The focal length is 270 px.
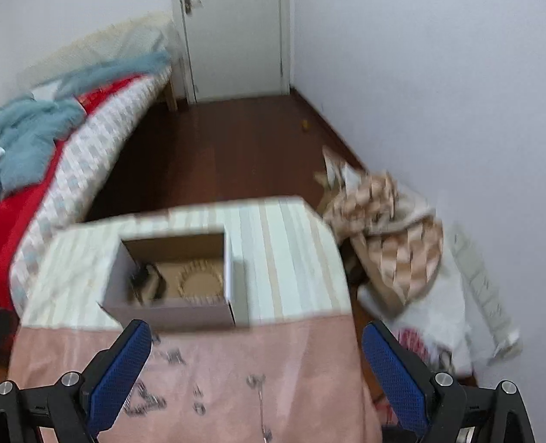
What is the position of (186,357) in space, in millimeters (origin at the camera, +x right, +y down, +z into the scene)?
(-112, 176, 302)

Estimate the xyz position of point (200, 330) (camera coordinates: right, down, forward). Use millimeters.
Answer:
(-99, 148, 331)

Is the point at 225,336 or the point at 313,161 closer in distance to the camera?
the point at 225,336

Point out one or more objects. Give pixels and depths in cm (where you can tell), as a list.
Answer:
- open cardboard box [172, 313]: 30.0 cm
- straight chain [263, 421]
- coiled chain [146, 401]
- smaller chain [172, 356]
- white door [232, 24]: 170.4 cm

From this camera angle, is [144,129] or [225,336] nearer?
[225,336]

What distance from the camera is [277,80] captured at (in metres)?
2.16

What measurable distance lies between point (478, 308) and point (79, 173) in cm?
121.3

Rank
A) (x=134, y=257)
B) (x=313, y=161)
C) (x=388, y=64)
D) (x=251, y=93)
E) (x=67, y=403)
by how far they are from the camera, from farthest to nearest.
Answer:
(x=251, y=93) > (x=313, y=161) > (x=388, y=64) > (x=134, y=257) > (x=67, y=403)

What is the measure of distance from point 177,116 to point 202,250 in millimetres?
1920

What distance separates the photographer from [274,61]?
2.01 m

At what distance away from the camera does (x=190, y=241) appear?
0.38 meters

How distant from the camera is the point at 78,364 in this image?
0.27 metres

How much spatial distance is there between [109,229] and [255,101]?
1.98 meters

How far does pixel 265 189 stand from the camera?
1.25 metres

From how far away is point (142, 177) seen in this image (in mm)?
1344

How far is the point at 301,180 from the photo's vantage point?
1.31 m

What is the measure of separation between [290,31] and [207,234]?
2.21 metres

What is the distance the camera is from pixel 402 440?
0.778ft
